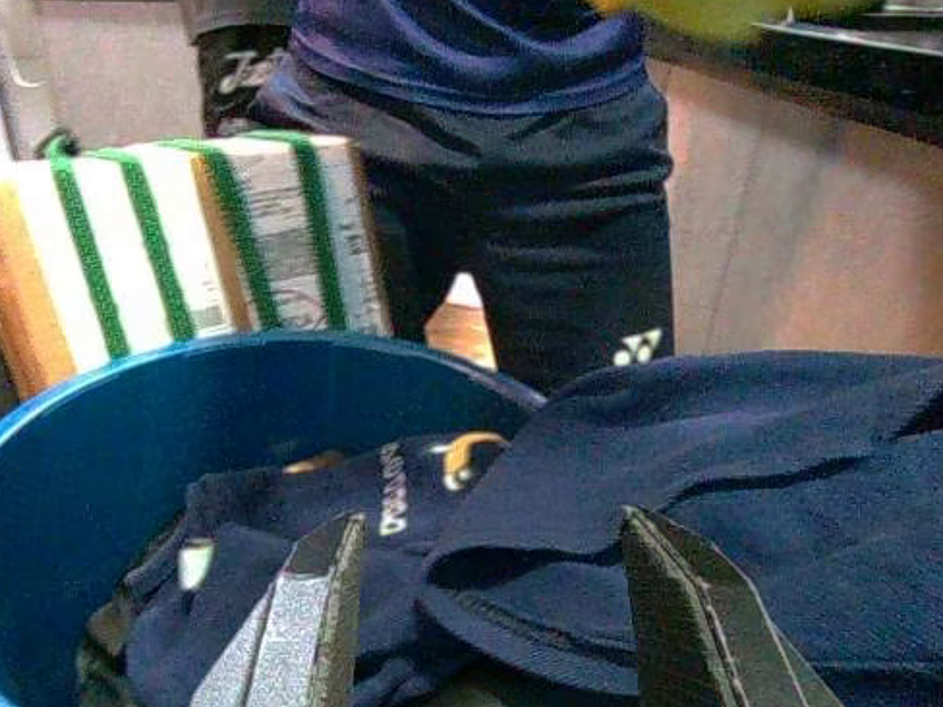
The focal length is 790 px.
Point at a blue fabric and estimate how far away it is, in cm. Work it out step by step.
Position in the image: (460, 45)
Edges: (292, 47), (640, 47)
Apparent span = 640 − 292 = 348 px
Real span ≈ 28.6 cm
Distance = focal length × real span / apparent span = 790 × 28.6 / 348 = 64.9 cm
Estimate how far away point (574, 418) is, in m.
0.300
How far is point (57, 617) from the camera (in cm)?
40.2
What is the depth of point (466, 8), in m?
0.574
